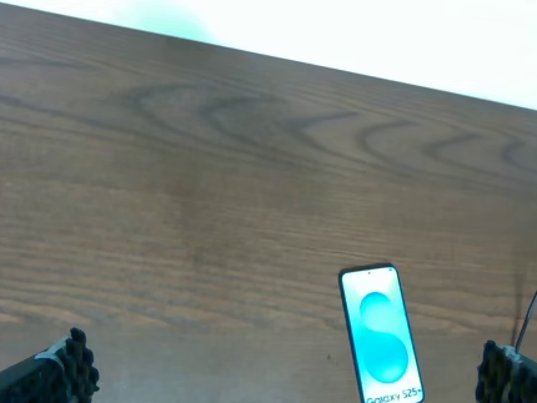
Query: How far is the phone at (376,313) displaced sideways from the gripper fingers? Use inches. A rough figure will do. Answer in JSON. Positive means right.
Result: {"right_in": 4}
Query: Along the approach direction, how far must the gripper still advance to reach the phone at (376,313)? Use inches. A rough figure will do. Answer in JSON.
Result: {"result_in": 12}
